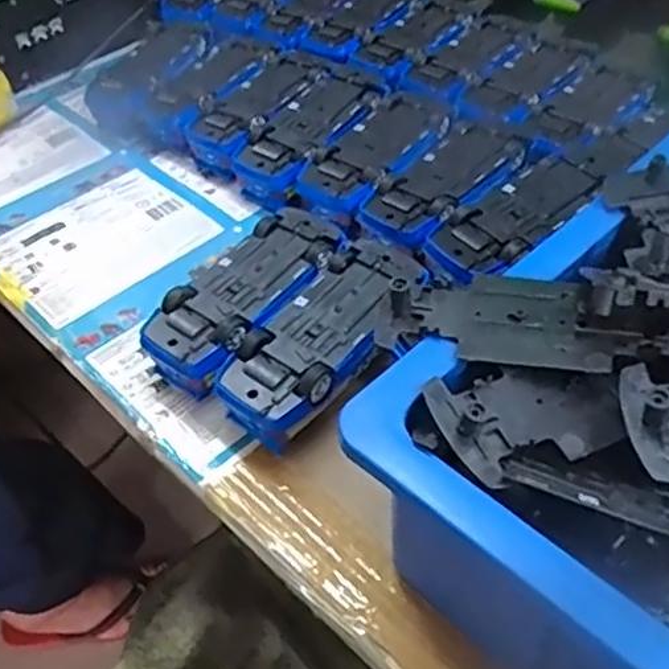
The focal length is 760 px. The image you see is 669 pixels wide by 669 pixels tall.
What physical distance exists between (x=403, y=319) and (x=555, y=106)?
31.5 centimetres

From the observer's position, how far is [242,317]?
1.324ft

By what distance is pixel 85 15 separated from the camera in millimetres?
668

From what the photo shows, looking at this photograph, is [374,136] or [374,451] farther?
[374,136]

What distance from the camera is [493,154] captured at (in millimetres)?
500

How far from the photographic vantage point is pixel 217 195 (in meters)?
0.552

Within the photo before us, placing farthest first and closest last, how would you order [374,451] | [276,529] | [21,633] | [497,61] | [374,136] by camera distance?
1. [21,633]
2. [497,61]
3. [374,136]
4. [276,529]
5. [374,451]

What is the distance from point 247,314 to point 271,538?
0.396ft

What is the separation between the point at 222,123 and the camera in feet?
1.781

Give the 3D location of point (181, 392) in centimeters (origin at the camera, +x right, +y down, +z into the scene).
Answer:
(-8.7, 3.2, 41.8)

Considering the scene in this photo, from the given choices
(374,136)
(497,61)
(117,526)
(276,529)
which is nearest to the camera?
(276,529)

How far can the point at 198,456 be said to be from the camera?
393 millimetres

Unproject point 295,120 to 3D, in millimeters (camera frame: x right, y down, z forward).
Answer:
(-29, -151, 537)

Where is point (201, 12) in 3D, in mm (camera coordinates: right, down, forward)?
(-122, -291, 683)

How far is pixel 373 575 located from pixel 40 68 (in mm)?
543

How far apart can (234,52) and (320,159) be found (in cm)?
17.7

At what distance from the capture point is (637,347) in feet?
0.899

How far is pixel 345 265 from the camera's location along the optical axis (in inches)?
16.75

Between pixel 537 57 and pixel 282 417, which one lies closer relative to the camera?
pixel 282 417

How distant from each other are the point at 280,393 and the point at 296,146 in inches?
8.50

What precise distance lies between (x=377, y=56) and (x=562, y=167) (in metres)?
0.200

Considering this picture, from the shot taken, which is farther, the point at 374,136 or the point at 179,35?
the point at 179,35

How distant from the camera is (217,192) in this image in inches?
21.77
